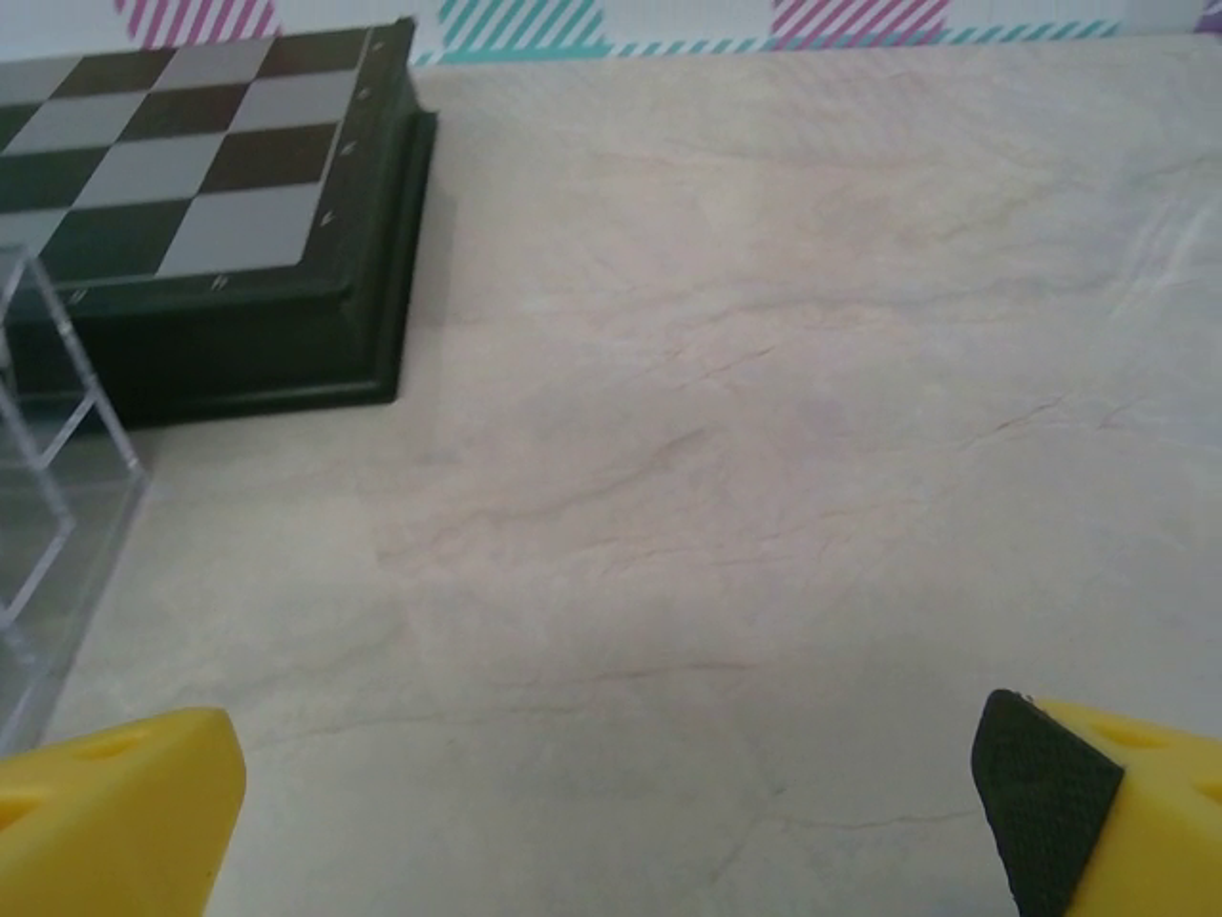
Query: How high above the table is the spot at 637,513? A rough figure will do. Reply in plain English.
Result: Measured up from the table, the spot at 637,513 is at 0 inches.
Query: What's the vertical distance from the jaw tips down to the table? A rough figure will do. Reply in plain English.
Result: The fingertips are 3 inches off the table.
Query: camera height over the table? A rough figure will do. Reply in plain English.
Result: The camera is 6 inches above the table.
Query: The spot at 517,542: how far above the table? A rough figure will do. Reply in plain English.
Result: The spot at 517,542 is 0 inches above the table.
